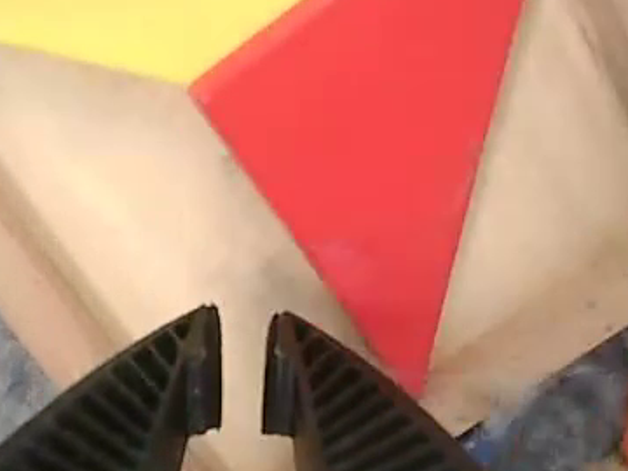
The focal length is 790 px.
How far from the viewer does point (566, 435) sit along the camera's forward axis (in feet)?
0.550

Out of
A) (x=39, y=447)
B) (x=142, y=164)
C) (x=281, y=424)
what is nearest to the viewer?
(x=39, y=447)

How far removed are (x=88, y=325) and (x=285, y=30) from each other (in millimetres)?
60

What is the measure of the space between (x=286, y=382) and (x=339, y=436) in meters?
0.015

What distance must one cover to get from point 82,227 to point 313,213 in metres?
0.040

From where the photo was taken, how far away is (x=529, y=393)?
0.164m

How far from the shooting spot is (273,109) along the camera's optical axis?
0.125 metres

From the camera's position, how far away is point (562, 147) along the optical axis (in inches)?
5.98

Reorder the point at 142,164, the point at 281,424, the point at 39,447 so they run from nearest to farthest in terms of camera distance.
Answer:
the point at 39,447
the point at 281,424
the point at 142,164

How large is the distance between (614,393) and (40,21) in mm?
131

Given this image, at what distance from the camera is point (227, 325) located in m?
0.146

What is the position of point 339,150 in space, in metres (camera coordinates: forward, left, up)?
(0.131, -0.004, 0.014)

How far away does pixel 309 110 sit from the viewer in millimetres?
127

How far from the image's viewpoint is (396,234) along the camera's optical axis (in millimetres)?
138

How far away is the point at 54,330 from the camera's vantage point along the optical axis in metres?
0.132

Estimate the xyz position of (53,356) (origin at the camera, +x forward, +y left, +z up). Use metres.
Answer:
(0.134, 0.044, -0.021)

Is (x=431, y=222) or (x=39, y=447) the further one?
(x=431, y=222)

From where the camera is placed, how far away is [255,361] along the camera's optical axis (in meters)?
0.149

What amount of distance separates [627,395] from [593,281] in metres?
0.030

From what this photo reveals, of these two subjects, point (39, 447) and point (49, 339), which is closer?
point (39, 447)

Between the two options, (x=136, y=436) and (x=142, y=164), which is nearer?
(x=136, y=436)

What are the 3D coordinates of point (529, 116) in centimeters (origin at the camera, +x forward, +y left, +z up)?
(14.9, -4.0, 2.2)
